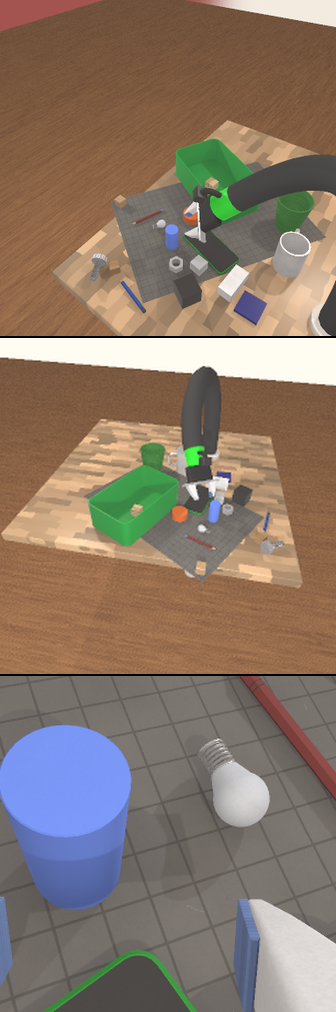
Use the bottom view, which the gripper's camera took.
**Question:** How far is it from the fingertips to the cylinder at column 68, row 811 in centimetres? A rough figure will do.
**Answer:** 3 cm

**Question:** What forward distance along the gripper's axis separates the fingertips from the bulb at column 234, row 787 in centimetres? A rough figure will do.
**Answer:** 8 cm

**Question:** To line the hand up with the bulb at column 234, row 787, how far left or right, and how far up or down in centimetres? A rough figure will do.
**Answer:** Right: 3 cm and up: 1 cm

